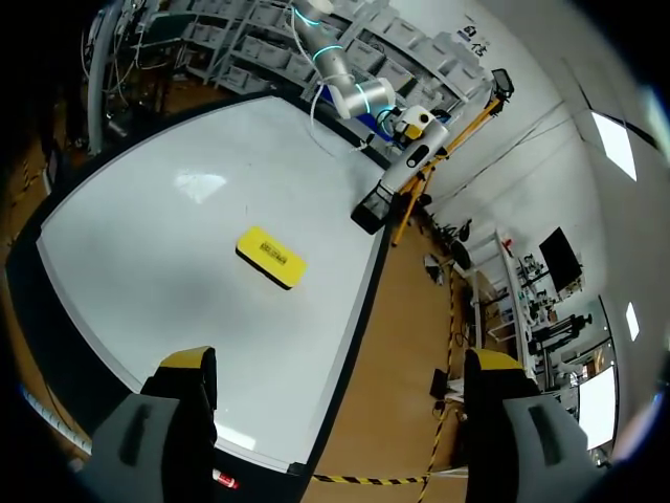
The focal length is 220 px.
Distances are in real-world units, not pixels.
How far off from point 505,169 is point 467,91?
1256 mm

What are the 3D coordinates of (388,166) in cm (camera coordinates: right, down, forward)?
(19.8, -37.1, 83.8)

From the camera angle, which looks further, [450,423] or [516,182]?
[516,182]

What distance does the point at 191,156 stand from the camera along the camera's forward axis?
0.344m

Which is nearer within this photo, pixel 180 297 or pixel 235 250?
pixel 180 297

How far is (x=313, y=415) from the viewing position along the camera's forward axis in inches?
9.97

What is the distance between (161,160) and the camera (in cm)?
29.8

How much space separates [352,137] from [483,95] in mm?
2091

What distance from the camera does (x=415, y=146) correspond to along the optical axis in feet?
1.191

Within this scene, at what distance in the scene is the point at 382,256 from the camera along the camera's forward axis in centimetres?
51.5

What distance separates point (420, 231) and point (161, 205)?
2.546 metres

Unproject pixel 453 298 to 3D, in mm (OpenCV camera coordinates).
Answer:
(1258, 461, 2196)

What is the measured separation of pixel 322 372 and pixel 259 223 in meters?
0.268

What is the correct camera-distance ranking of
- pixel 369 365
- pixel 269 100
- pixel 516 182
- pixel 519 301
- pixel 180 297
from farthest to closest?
pixel 516 182
pixel 519 301
pixel 369 365
pixel 269 100
pixel 180 297

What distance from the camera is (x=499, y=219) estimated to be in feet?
7.997

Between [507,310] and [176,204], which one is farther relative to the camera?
[507,310]

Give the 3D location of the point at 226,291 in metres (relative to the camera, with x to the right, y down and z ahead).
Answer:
(-0.161, 0.050, 0.280)

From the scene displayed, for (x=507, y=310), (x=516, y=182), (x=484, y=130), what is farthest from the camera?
(x=507, y=310)

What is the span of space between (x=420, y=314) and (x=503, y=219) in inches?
78.13

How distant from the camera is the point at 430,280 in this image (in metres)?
2.091

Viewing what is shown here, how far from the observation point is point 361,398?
3.603 ft

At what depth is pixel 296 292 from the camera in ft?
1.128

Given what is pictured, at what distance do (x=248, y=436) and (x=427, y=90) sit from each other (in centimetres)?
220.1
